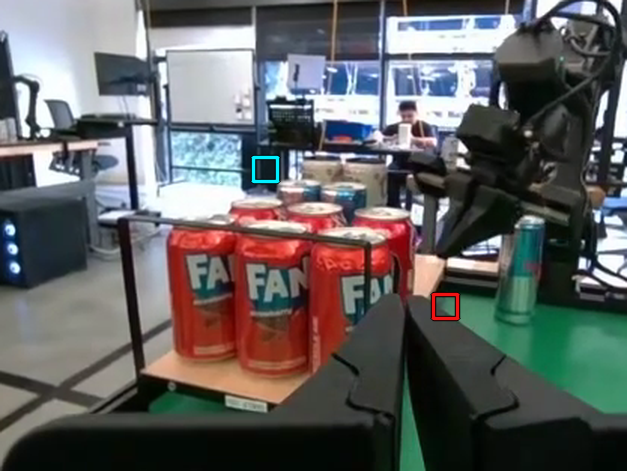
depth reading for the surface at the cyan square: 4.40 m
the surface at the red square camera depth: 0.69 m
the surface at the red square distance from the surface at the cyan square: 3.83 m
